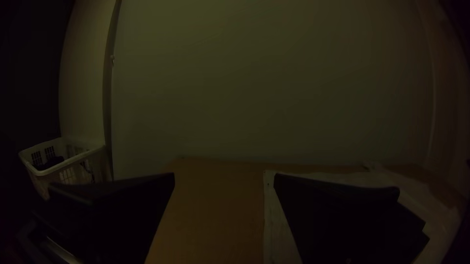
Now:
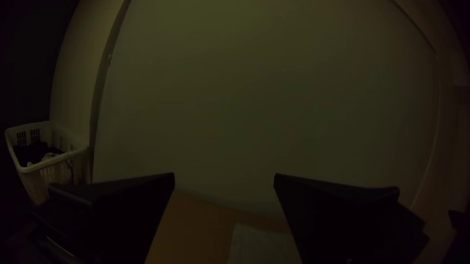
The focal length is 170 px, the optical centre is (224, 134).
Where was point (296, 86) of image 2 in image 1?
[284, 36]
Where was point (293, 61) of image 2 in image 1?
[276, 17]
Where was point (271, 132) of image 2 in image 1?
[274, 79]
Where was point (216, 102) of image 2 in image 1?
[218, 65]
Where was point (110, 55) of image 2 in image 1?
[112, 55]
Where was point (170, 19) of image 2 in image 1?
[160, 10]
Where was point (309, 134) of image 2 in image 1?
[308, 74]
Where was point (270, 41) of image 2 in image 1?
[251, 6]
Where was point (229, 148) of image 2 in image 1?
[239, 102]
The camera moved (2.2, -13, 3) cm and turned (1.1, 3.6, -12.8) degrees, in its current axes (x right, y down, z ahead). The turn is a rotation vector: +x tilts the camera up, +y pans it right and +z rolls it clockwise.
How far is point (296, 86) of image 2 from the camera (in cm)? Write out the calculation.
Same point in image 1: (284, 36)
Lens distortion: too large to triangulate
Depth by eye ≈ 48.5 cm
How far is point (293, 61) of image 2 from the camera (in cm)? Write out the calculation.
Same point in image 1: (276, 17)
Lens distortion: too large to triangulate
Depth by eye ≈ 47.3 cm
